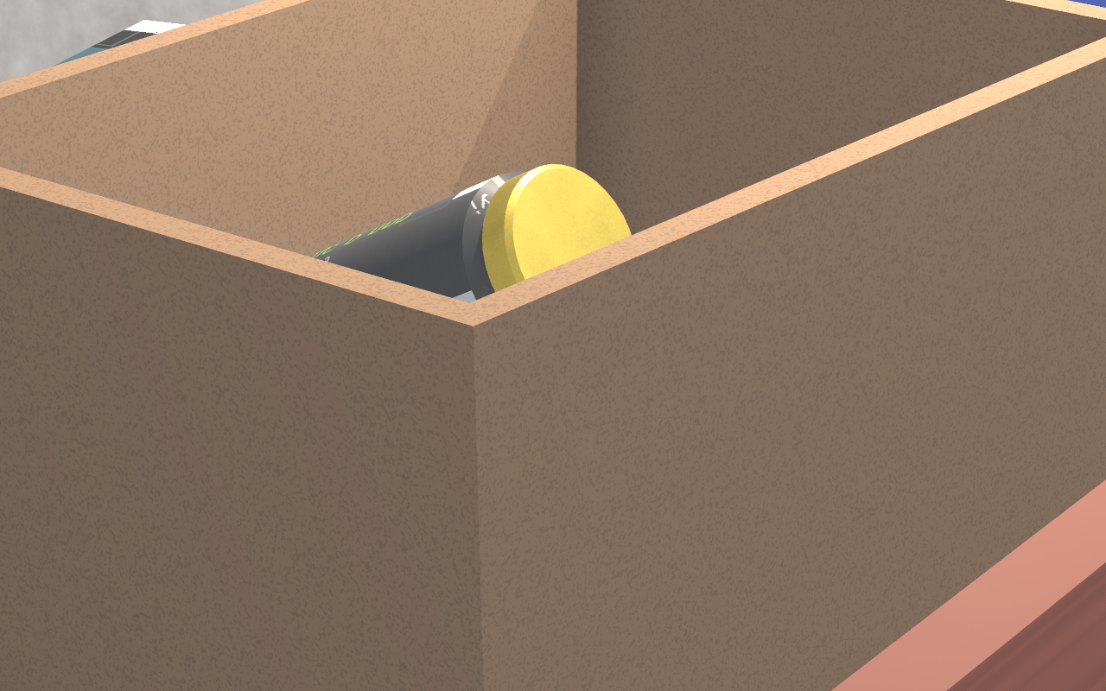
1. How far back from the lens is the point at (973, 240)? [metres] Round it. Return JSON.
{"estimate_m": 1.3}
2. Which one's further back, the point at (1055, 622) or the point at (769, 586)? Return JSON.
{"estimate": "point at (769, 586)"}
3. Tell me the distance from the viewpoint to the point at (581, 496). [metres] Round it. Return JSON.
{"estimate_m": 1.1}
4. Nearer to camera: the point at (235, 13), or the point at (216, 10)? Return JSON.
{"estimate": "point at (235, 13)"}
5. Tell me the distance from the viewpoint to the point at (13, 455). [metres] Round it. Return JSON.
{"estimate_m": 1.3}
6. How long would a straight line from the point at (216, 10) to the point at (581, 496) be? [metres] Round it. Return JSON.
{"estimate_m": 3.8}
